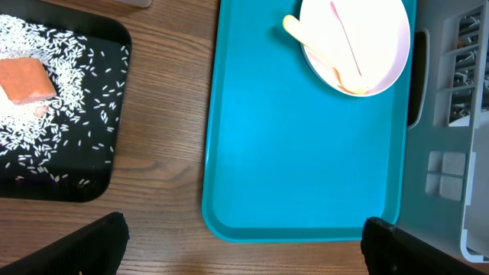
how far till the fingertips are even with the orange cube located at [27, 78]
~17.1 cm
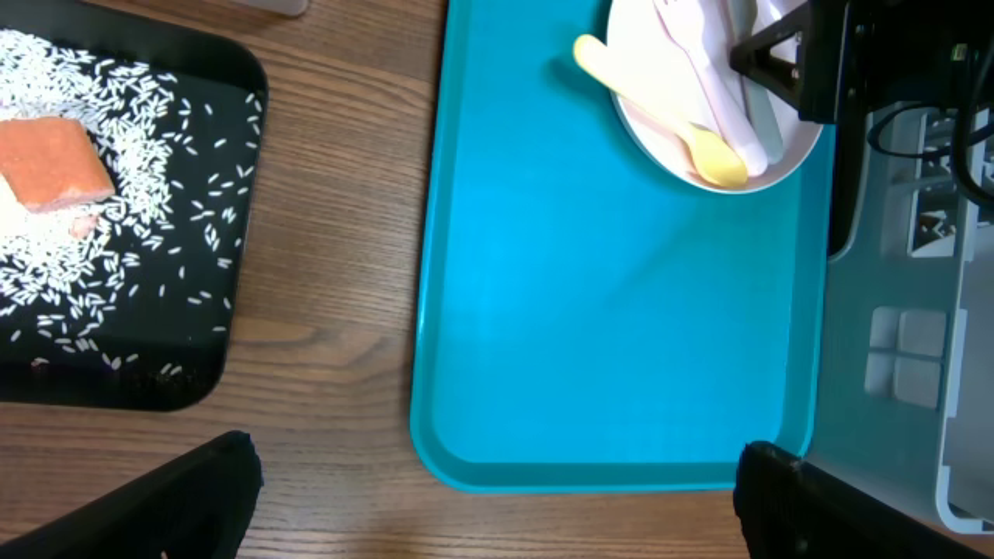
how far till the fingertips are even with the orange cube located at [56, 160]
~17.1 cm
